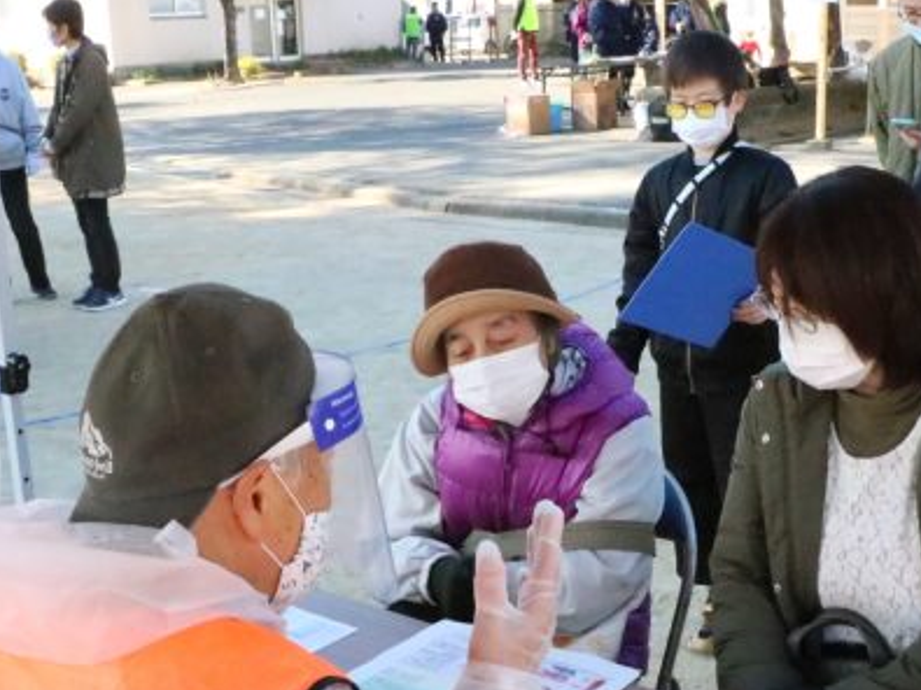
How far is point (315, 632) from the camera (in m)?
2.177
